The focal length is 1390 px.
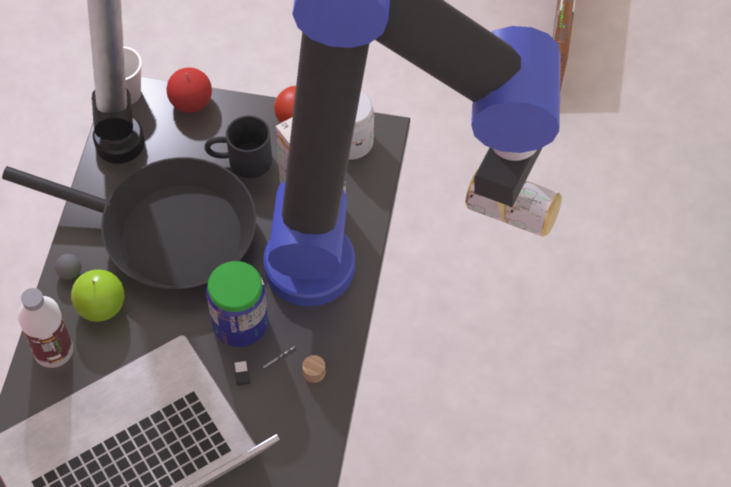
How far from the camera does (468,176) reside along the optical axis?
3330 millimetres

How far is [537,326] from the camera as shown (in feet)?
10.26

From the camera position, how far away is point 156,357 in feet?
6.80

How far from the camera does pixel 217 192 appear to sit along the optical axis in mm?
2228

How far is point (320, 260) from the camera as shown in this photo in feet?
6.65

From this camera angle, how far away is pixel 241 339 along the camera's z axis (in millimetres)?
2068

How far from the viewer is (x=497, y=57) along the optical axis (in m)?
1.65

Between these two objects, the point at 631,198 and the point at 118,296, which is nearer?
the point at 118,296

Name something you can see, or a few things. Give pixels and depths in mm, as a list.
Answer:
- plug [241, 374]: 2060 mm
- mug [245, 146]: 2276 mm

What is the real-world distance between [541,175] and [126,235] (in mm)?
1406

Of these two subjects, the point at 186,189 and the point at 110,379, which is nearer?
the point at 110,379

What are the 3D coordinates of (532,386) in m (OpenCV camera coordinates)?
(0.367, 0.315, 3.052)

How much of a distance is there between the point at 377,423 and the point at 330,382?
95.8 cm

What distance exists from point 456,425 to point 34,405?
3.902 feet

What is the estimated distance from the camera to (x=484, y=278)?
125.59 inches

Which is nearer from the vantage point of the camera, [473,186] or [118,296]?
[473,186]

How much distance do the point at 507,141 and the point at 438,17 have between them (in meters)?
0.20

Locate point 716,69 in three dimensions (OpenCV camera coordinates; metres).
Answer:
(0.884, -0.439, 3.503)
